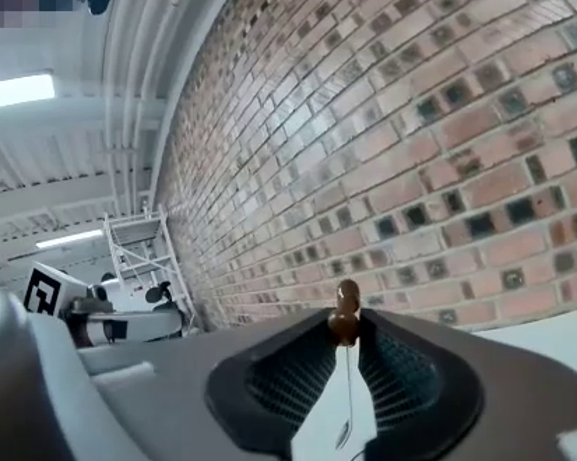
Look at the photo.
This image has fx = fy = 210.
camera range gap the point at (203, 306) over the point at (369, 119): 1.563 m
the point at (433, 224) z distance from camera: 0.344 m
the point at (472, 71) camera depth: 0.209 m
